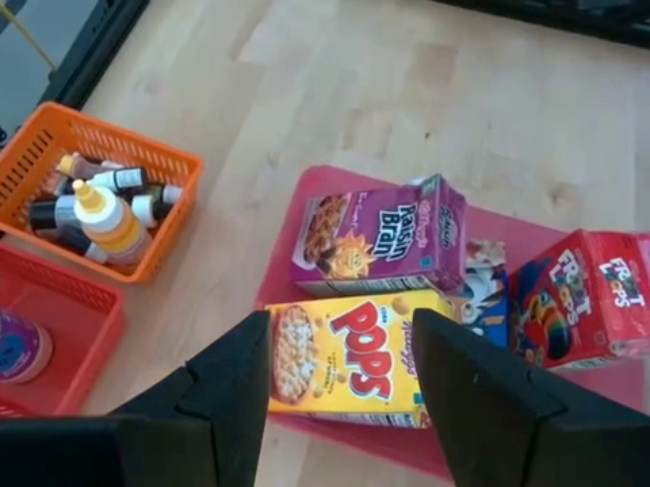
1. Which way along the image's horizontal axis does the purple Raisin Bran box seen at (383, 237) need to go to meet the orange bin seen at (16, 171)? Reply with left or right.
left
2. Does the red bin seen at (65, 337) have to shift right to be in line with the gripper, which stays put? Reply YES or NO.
YES
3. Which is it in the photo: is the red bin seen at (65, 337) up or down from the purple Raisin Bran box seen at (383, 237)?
down
